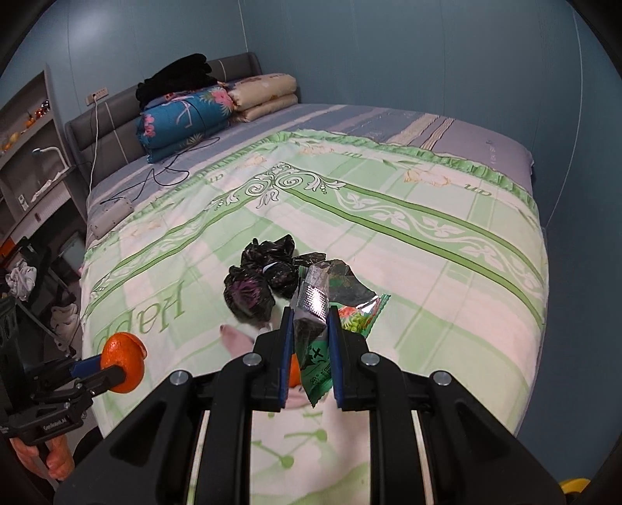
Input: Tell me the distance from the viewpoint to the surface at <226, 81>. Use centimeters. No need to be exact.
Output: 166 centimeters
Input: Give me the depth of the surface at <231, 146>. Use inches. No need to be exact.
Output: 42 inches
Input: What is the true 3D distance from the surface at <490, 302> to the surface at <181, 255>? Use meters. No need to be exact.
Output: 0.53 meters
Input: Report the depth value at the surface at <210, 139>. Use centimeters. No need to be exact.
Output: 129 centimeters
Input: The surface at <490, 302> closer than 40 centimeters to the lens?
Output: yep
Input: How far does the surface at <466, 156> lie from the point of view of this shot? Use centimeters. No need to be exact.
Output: 65 centimeters
